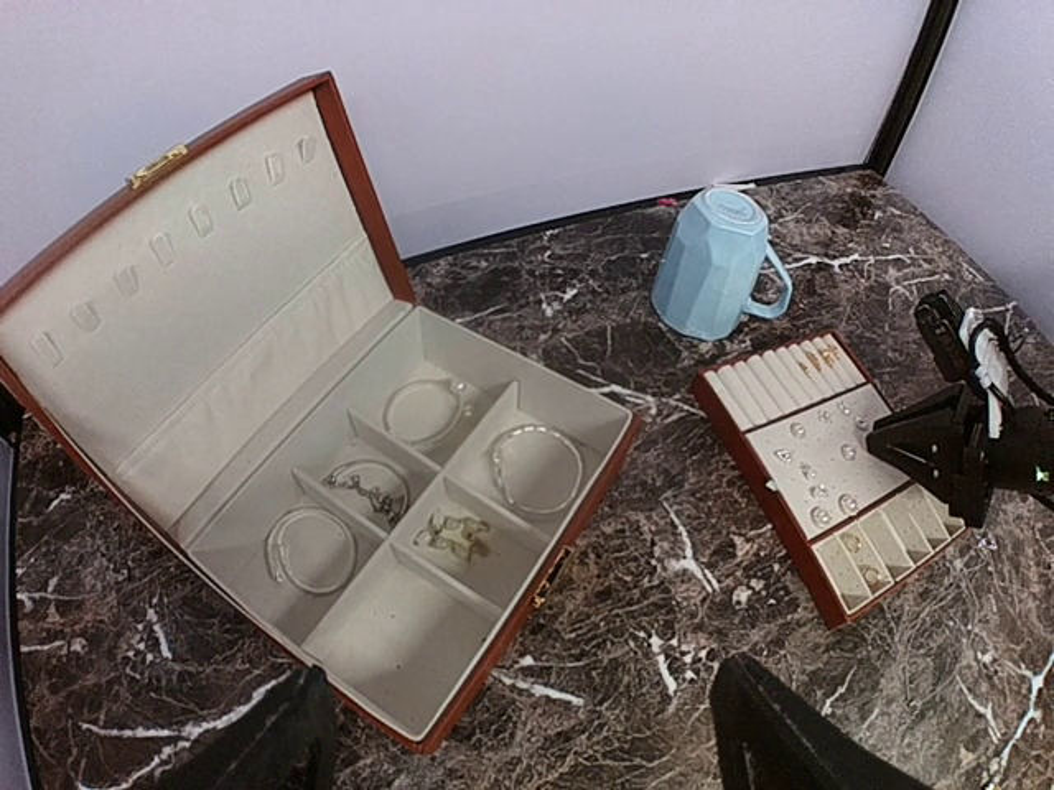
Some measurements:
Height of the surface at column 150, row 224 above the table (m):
0.198
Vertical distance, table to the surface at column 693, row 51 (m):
0.165
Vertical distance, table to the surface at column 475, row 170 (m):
0.063
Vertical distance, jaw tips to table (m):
0.232
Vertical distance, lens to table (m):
0.338
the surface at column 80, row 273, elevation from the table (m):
0.201
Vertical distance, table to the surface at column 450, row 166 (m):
0.073
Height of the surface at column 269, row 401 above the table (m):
0.071
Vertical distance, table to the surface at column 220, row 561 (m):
0.032
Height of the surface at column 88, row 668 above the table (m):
0.000
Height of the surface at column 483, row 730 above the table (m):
0.000
